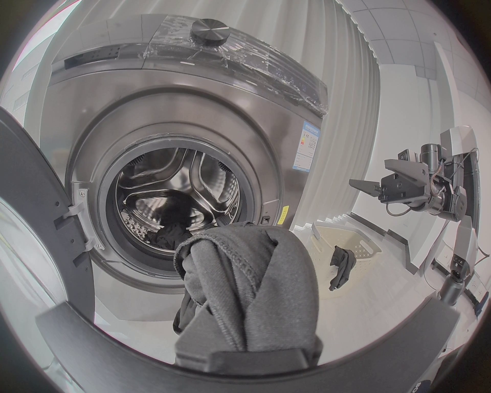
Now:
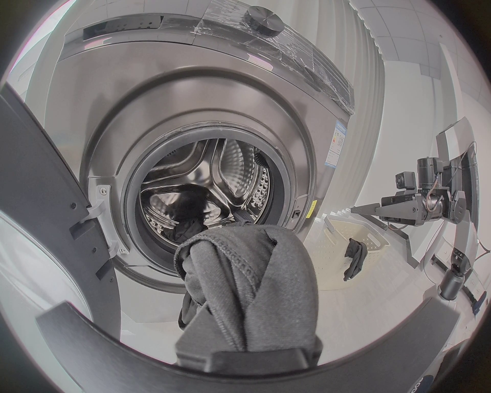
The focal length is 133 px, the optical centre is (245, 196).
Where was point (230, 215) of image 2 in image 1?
[214, 220]
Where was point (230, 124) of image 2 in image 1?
[180, 135]
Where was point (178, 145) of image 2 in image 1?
[136, 157]
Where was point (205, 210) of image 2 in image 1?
[191, 215]
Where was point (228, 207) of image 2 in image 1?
[211, 213]
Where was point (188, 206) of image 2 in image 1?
[173, 211]
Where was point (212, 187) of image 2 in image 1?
[193, 193]
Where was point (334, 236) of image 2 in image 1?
[320, 243]
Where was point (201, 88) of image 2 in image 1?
[153, 106]
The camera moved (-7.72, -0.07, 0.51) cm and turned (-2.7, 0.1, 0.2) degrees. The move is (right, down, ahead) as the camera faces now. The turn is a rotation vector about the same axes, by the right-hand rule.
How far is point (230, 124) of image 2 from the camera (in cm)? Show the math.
Same point in image 1: (180, 135)
Lens distortion: too large to triangulate
Depth by eye ~ 16.6 cm
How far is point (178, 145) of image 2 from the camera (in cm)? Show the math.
Same point in image 1: (136, 157)
Lens distortion: too large to triangulate
Depth by eye ~ 15.0 cm
